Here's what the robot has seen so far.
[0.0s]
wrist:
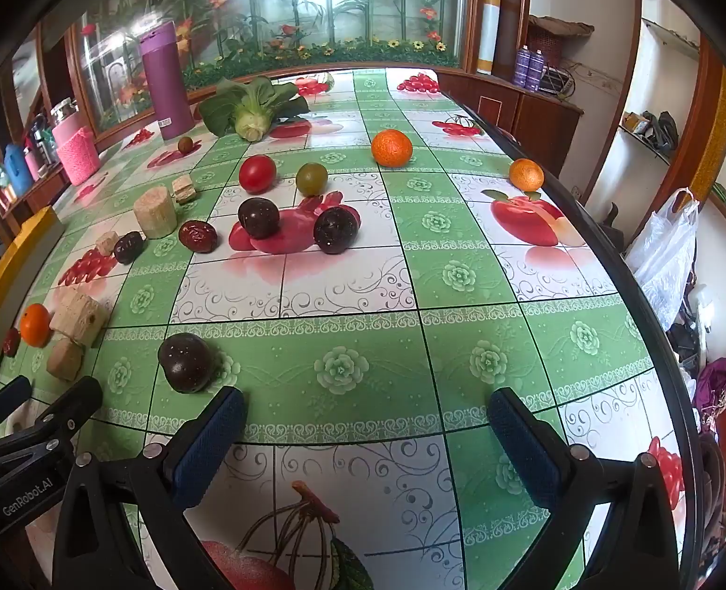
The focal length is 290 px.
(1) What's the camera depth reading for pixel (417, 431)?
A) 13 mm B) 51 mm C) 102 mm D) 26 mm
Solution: C
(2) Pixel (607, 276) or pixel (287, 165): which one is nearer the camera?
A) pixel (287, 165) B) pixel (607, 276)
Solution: B
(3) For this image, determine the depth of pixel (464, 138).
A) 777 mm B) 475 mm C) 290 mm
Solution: C
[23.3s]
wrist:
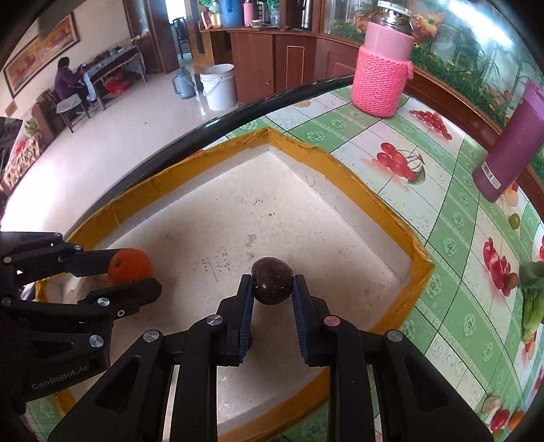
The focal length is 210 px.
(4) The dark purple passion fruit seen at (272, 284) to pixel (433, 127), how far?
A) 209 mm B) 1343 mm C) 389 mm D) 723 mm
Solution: C
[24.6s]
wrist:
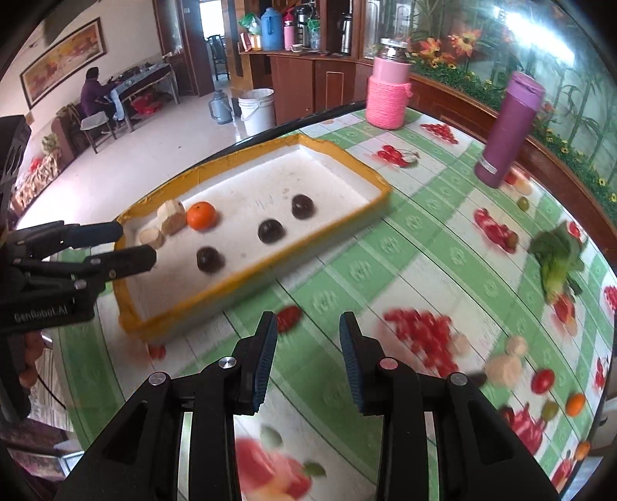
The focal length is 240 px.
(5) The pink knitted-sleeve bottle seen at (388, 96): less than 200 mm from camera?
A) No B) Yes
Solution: A
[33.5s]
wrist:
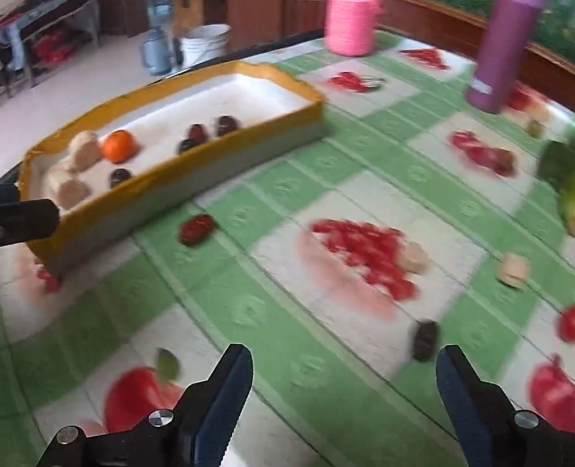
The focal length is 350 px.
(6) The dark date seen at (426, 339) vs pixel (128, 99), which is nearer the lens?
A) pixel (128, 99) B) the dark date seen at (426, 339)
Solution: B
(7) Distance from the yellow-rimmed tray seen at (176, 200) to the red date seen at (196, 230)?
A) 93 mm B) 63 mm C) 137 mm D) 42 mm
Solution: D
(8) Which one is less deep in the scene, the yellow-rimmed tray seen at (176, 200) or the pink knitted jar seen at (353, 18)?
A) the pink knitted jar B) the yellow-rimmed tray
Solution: B
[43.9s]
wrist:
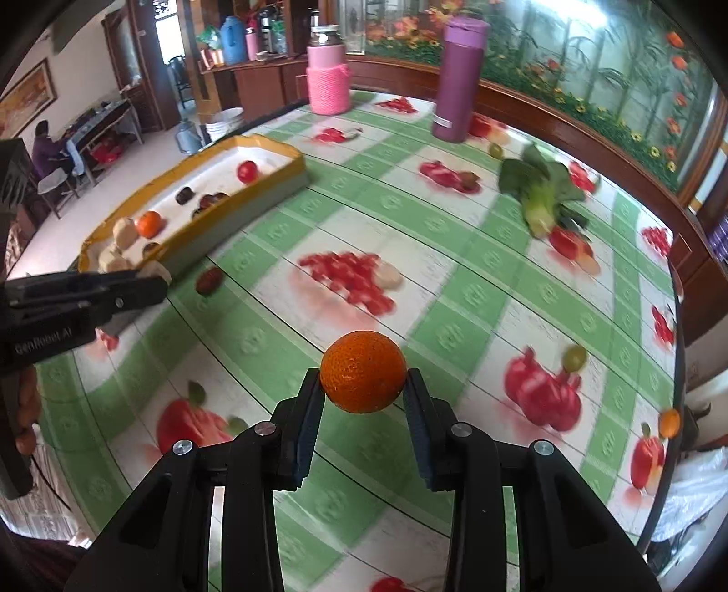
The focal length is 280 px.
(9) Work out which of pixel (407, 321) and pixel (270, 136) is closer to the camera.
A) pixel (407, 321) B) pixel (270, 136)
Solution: A
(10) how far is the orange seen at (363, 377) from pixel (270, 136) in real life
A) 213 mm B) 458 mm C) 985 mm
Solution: B
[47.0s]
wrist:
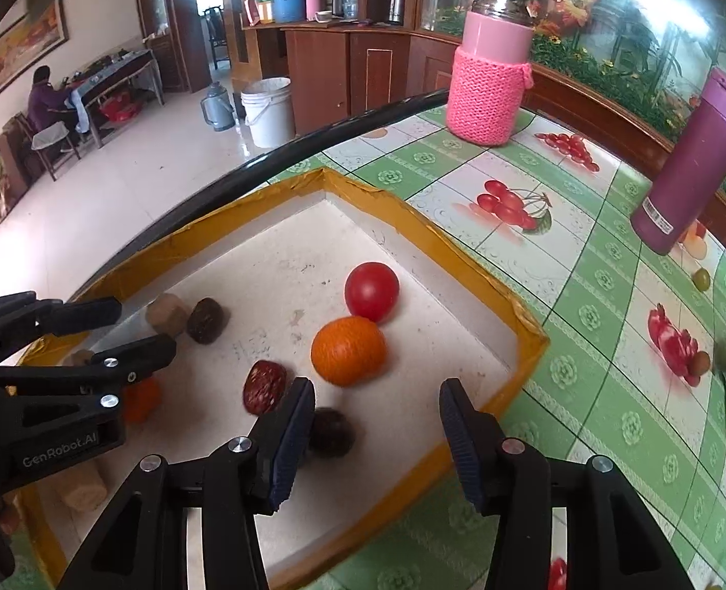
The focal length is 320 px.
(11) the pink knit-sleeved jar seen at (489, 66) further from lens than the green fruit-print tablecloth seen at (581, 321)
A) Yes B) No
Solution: A
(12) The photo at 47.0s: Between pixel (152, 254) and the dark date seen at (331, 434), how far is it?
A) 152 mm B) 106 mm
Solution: A
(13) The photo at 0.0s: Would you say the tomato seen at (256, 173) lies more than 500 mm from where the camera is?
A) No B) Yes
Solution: A
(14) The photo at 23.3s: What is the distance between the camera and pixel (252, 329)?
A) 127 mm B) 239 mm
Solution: A
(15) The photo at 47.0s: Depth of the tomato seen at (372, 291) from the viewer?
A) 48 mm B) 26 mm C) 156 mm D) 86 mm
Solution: C
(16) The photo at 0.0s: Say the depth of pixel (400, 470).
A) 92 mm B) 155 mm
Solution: A
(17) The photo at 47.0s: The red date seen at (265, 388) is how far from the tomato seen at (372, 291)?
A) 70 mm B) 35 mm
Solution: A
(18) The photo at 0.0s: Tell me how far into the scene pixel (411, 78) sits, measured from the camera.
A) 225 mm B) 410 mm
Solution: B
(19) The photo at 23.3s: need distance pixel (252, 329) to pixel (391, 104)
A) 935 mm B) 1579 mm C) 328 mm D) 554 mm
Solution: C
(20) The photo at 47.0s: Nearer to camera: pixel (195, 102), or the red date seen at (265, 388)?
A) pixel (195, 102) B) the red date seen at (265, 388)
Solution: B
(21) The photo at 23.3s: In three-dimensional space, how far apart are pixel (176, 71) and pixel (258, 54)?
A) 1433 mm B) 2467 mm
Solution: B
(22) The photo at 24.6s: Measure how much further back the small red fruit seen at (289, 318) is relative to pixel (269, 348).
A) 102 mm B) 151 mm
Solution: A
